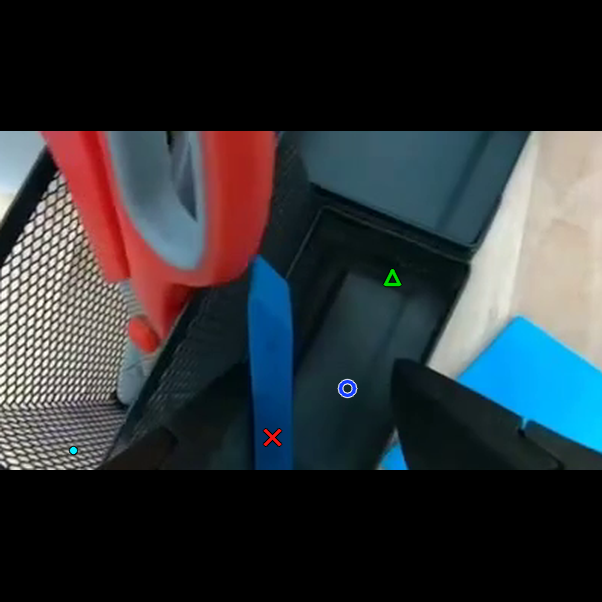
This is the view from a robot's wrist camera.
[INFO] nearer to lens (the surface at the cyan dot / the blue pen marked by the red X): The blue pen marked by the red X.
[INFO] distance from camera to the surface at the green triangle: 18.9 centimeters.
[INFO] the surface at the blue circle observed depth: 18.6 centimeters.
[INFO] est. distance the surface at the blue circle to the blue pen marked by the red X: 9.4 centimeters.
